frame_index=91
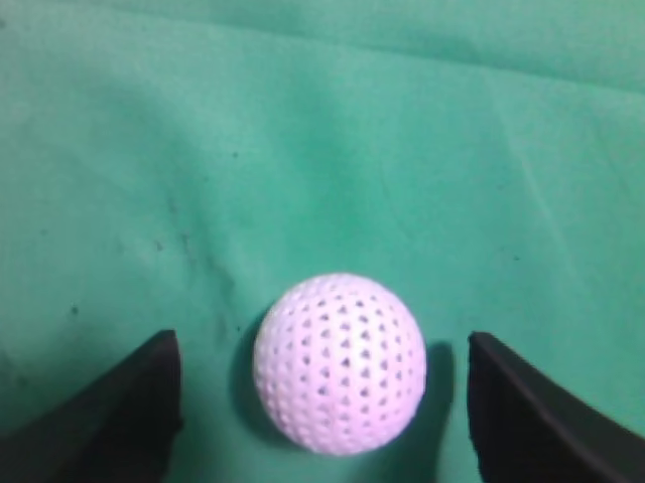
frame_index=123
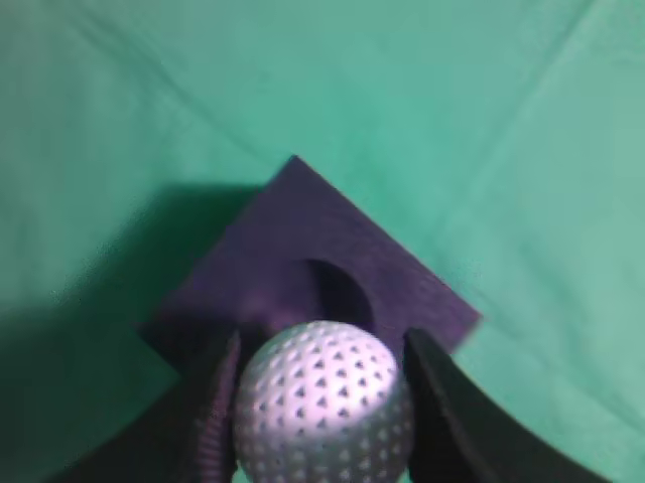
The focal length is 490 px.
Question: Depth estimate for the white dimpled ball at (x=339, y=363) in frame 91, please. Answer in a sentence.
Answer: I'd estimate 4.0 in.

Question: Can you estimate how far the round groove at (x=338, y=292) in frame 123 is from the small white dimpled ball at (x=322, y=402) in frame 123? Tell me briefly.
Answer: 2.6 in or so.

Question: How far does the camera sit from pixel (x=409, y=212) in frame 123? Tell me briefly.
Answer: Looks like 9.7 in.

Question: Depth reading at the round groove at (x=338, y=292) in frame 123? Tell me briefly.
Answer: About 6.3 in.

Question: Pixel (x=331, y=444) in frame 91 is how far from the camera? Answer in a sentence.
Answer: I'd say 4.2 in.

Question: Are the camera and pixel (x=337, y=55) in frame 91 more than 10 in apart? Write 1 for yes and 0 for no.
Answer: 0

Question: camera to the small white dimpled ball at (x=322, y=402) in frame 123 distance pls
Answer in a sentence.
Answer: The small white dimpled ball at (x=322, y=402) in frame 123 sits about 3.7 in away.

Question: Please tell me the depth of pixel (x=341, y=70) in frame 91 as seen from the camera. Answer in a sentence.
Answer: The camera is 5.2 in from pixel (x=341, y=70) in frame 91.

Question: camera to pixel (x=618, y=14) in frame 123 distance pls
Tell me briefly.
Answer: 9.8 in from the camera.

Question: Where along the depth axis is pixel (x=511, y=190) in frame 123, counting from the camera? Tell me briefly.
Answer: Estimated at 9.6 in.

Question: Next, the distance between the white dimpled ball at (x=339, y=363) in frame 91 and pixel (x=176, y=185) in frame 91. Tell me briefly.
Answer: roughly 2.6 in

